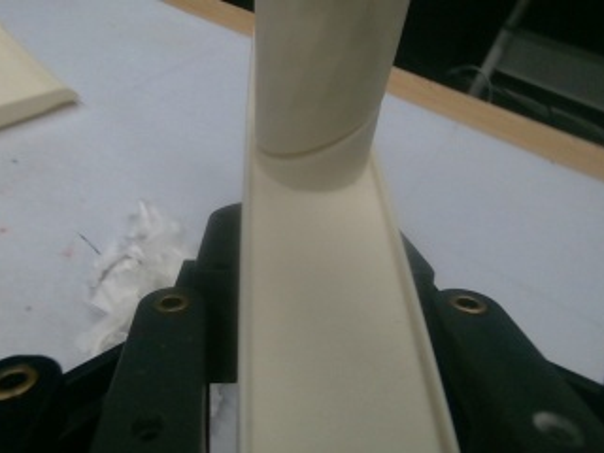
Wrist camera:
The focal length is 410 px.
Operator: Check whether the distance from the camera to the spot at x=91, y=340 exceeds 0.26 meters.
Robot: no
Operator: Given 0.56 meters, is the spot at x=127, y=199 nearer the camera than that?
Robot: yes
Operator: Check if the spot at x=195, y=23 is closer to camera than the spot at x=355, y=380.
Robot: no
Operator: Which is farther from the spot the photo was taken from, the spot at x=410, y=414 or the spot at x=406, y=199?
Robot: spot at x=406, y=199
Operator: Estimate the distance between the camera and the spot at x=91, y=380. Measure in meters. Number only.
Robot: 0.065
Operator: How far would I have to move to get from the spot at x=406, y=199 to the spot at x=127, y=199 in a straight line (meters)? Number only.
Robot: 0.189
